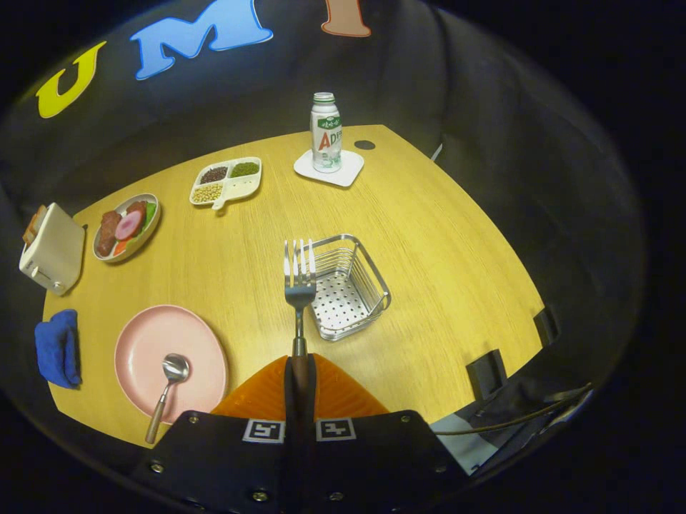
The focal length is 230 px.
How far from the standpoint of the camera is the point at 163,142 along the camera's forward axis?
16.28 inches

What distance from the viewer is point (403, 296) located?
311 mm

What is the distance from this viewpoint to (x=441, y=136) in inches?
27.80

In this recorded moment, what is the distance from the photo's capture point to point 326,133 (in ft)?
1.243

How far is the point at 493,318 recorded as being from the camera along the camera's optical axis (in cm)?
29.1

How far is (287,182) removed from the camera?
442 millimetres

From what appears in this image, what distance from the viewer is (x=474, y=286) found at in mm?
320

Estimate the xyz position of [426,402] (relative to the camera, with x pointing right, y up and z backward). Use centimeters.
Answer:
(11.6, -20.4, -22.7)

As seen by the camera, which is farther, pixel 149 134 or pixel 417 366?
pixel 149 134

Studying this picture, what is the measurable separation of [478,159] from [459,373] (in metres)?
0.710

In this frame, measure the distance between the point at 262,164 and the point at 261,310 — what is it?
15.43 inches

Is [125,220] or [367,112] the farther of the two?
[367,112]

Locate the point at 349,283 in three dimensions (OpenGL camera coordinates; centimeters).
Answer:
(1.0, -4.1, -31.8)

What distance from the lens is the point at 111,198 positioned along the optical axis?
448 millimetres

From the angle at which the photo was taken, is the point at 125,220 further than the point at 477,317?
Yes

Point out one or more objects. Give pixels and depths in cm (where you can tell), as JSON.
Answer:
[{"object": "bottle", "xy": [326, 134], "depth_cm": 38.1}, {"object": "blue cloth", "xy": [58, 347]}, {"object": "pink plate", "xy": [148, 343], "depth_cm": 23.3}, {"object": "table", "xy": [433, 235], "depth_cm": 37.2}, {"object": "white coaster", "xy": [349, 173], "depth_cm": 45.4}, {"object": "fork", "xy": [299, 285]}]

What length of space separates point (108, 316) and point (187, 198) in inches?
13.41

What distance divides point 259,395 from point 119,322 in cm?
39.0
